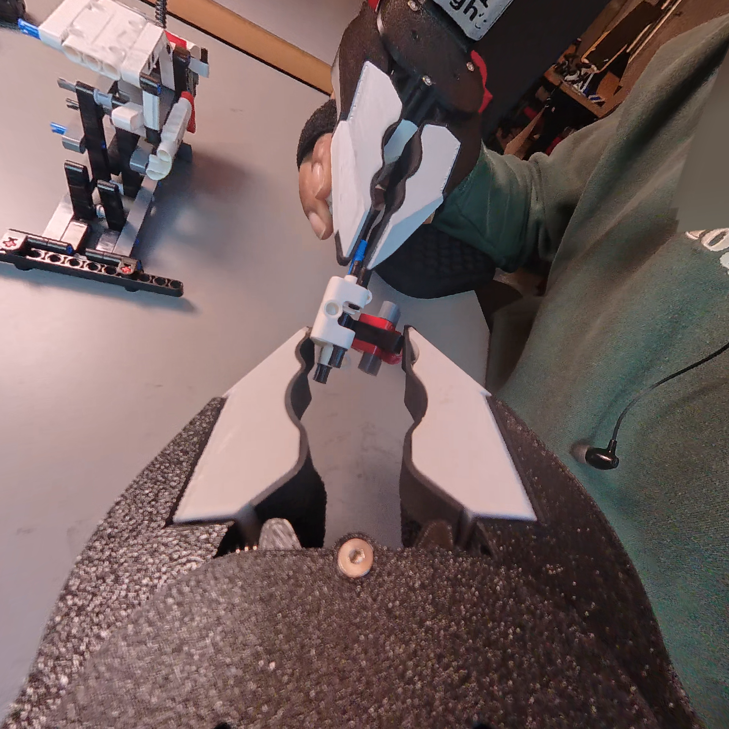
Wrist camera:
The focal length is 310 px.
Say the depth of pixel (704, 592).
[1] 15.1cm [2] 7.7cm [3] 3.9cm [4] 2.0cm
[1]
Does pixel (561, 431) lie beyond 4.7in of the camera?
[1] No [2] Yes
[2]
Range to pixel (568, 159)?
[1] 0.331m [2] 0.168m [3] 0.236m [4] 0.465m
[1]
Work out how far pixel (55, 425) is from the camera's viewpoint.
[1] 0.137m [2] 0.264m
[1]
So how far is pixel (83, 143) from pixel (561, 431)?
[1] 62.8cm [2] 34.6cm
[2]
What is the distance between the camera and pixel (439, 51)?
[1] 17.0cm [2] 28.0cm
[1]
